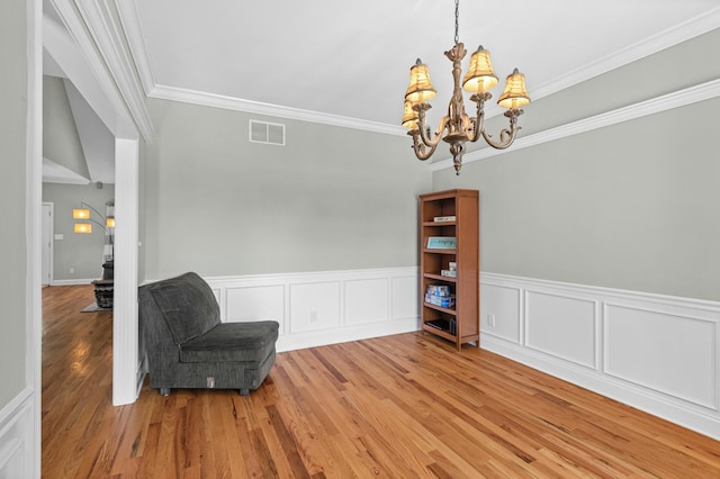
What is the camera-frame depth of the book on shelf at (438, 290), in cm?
412.1
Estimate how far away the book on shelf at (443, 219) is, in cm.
393.3
